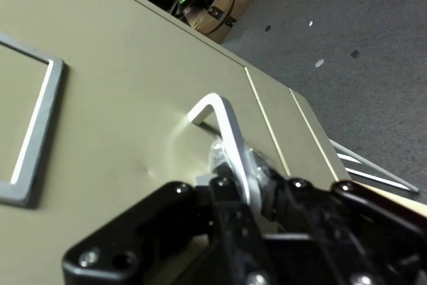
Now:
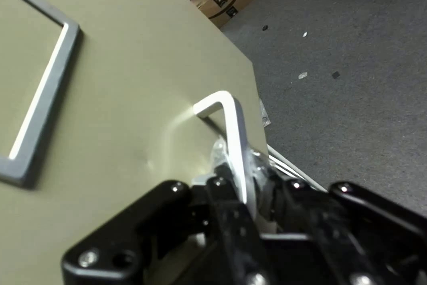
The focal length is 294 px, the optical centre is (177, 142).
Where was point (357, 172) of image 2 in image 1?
[409, 146]
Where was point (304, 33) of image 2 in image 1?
[310, 23]
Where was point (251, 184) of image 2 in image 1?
moved
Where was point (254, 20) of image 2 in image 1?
[255, 24]
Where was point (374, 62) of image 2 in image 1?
[393, 31]
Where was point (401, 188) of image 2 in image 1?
out of view
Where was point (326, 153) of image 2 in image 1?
[367, 134]
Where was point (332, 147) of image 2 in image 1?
[372, 127]
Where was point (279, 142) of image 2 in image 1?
hidden
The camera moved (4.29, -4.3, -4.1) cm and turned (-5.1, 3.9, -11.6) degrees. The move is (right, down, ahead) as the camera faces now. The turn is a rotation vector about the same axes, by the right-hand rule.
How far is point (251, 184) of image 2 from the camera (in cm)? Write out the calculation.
Match in image 1: it moved, so can't triangulate
Depth: about 14.7 cm
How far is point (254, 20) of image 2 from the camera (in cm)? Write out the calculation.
Match in image 1: (255, 24)
Lens distortion: small
With the camera's turn undone = (255, 24) rotated by (5.1, -3.9, 11.6) degrees = (262, 12)
Shift in x = 262 - 254 = 8 px, too small to triangulate
Depth: about 221.3 cm
